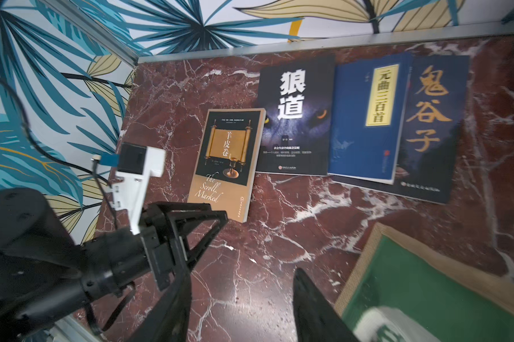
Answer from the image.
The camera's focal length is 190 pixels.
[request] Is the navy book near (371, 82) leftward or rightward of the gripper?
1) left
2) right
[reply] 2
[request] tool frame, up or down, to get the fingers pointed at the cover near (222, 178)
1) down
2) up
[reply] 1
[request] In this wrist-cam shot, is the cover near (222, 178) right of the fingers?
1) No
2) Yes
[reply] 1
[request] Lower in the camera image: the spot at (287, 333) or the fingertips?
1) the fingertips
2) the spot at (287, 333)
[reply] 2
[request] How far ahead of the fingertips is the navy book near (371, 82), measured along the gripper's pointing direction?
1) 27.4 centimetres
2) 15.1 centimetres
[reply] 1
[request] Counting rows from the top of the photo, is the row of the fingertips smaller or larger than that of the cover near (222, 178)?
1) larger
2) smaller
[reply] 1
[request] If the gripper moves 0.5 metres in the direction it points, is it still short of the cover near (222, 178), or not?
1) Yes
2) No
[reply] 2
